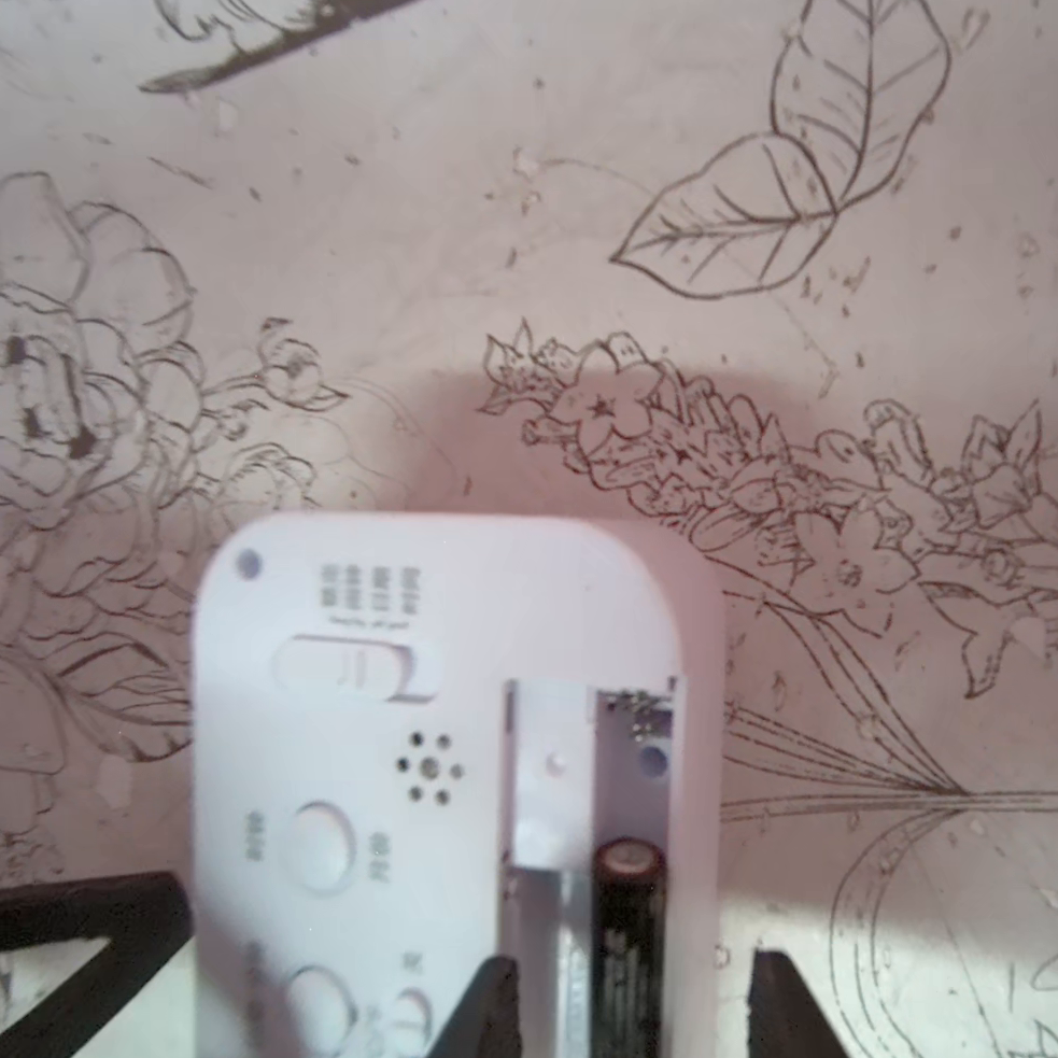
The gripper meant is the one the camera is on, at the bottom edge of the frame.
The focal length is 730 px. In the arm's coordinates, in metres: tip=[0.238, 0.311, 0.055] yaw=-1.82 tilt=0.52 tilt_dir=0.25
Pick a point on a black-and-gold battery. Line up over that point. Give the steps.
Black-and-gold battery: at (628, 984)
Going straight down, the gripper lands at: (639, 995)
Offset right in the picture: about -0.001 m
Offset up in the picture: about 0.002 m
Picture right, in the arm's axes = (cos(yaw), sin(yaw)) = (cos(-1.82), sin(-1.82)) = (-0.247, -0.969)
Picture up, in the arm's axes = (-sin(yaw), cos(yaw)) = (0.969, -0.247)
Move = offset right * picture right + offset up * picture up = -0.001 * (-0.247, -0.969) + 0.002 * (0.969, -0.247) = (0.002, 0.000) m
New position = tip + move = (0.238, 0.311) + (0.002, 0.000) = (0.240, 0.311) m
Length of the move = sqrt(0.002^2 + 0.000^2) = 0.002 m
Lined up before the move (within 0.02 m)? 0.002 < 0.02, so yes
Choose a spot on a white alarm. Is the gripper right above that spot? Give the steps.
White alarm: at (343, 757)
Going straight down, the gripper lands at: (639, 995)
Offset right in the picture: about -0.042 m
Offset up in the picture: about 0.028 m
Picture right, in the arm's axes = (cos(yaw), sin(yaw)) = (cos(-1.82), sin(-1.82)) = (-0.247, -0.969)
Picture up, in the arm's axes = (-sin(yaw), cos(yaw)) = (0.969, -0.247)
Move = offset right * picture right + offset up * picture up = -0.042 * (-0.247, -0.969) + 0.028 * (0.969, -0.247) = (0.038, 0.034) m
New position = tip + move = (0.238, 0.311) + (0.038, 0.034) = (0.276, 0.345) m
Length of the move = sqrt(0.038^2 + 0.034^2) = 0.051 m
Lined up (within 0.02 m)? 0.051 >= 0.02, so no
